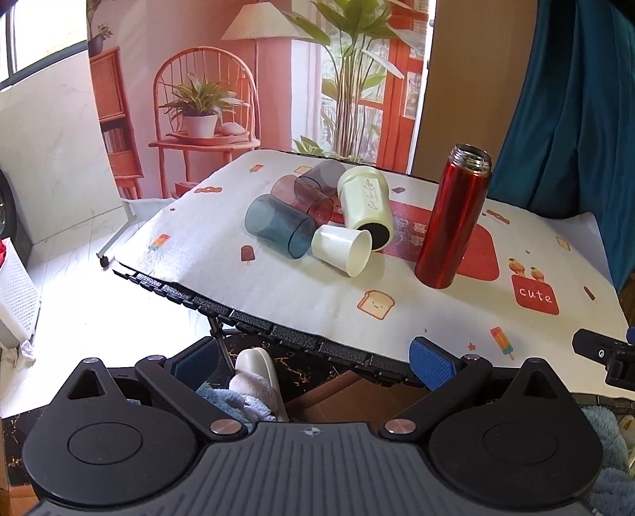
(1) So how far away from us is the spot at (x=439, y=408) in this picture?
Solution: Roughly 0.067 meters from the viewpoint.
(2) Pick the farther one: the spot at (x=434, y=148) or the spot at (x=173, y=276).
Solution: The spot at (x=434, y=148) is more distant.
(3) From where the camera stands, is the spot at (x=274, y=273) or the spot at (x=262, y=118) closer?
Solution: The spot at (x=274, y=273) is the nearer one.
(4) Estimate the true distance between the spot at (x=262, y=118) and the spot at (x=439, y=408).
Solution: Roughly 0.955 meters.
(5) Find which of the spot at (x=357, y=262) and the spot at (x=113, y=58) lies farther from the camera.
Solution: That's the spot at (x=113, y=58).
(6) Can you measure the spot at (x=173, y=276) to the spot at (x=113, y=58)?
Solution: ~0.973 meters
